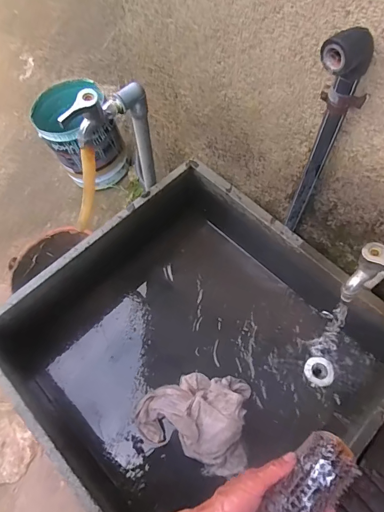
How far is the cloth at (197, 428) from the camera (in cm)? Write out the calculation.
Edges: (134, 423), (244, 423)
Real size ≈ 20.3 cm
Size in pixels = 244 - 134 = 110 px
Focal length ≈ 370 px
Depth = focal length × real size / size in pixels = 370 × 20.3 / 110 = 68.3 cm
